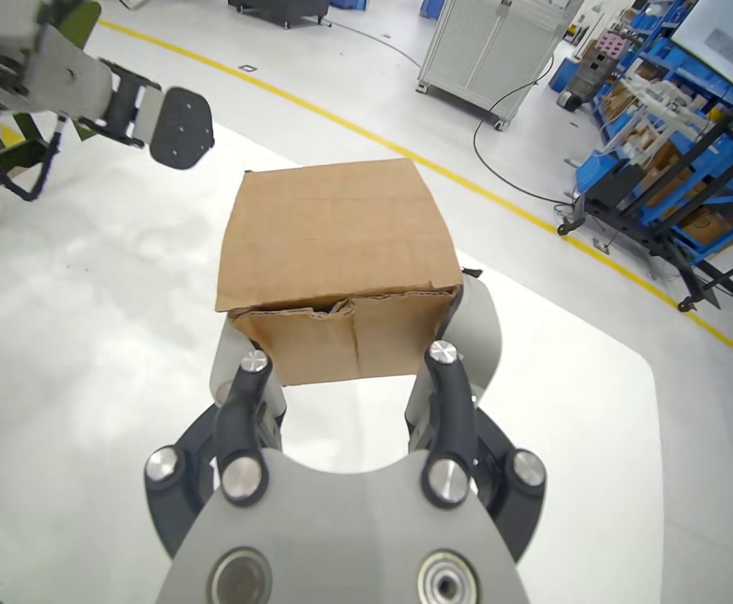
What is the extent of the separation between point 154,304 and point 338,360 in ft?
0.98

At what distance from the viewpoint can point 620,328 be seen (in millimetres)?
1431

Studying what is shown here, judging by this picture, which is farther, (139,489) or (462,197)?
(462,197)

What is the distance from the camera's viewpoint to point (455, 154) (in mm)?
2120

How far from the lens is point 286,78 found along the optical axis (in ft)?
7.34

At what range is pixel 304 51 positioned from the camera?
2.67 meters

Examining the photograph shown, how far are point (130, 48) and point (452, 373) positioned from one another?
11.078 ft

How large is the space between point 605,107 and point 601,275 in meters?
3.97

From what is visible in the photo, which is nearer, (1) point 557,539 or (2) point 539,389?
(1) point 557,539

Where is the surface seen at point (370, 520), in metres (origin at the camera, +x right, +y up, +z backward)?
(0.003, -0.044, -0.053)

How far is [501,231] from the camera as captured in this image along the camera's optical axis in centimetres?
167.4

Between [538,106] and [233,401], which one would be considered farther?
[538,106]

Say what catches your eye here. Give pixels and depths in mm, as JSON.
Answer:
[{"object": "carton", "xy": [337, 262], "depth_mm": 97}]

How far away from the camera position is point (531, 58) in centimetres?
212.9

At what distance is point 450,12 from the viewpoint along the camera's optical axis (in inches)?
84.39

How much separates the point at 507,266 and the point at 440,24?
7.597 ft

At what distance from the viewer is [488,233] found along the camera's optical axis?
1640mm

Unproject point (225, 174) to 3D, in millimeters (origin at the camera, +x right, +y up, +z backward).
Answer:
(-209, 198, -448)
